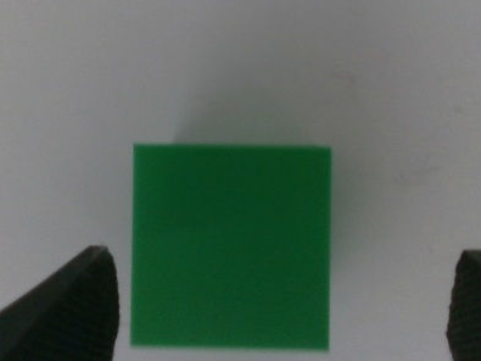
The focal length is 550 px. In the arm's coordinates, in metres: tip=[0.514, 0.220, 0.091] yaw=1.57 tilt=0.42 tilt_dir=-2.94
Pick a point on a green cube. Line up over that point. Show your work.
Green cube: at (231, 244)
Spot straight below the gripper: (288, 267)
Offset right in the image ~ -0.014 m
Offset up in the image ~ 0.007 m
Image right, in the arm's axes = (cos(yaw), sin(yaw)) = (cos(1.57), sin(1.57)) = (0.001, 1.000)
Image up, in the arm's axes = (-sin(yaw), cos(yaw)) = (-1.000, 0.001)
Move = offset right * image right + offset up * image up = -0.014 * (0.001, 1.000) + 0.007 * (-1.000, 0.001) = (-0.007, -0.014) m
Goal = tip + move = (0.514, 0.220) + (-0.007, -0.014) = (0.507, 0.206) m
Length of the move = sqrt((-0.007)**2 + (-0.014)**2) = 0.016 m
Lined up already (within 0.02 m)? 0.016 < 0.02, so yes
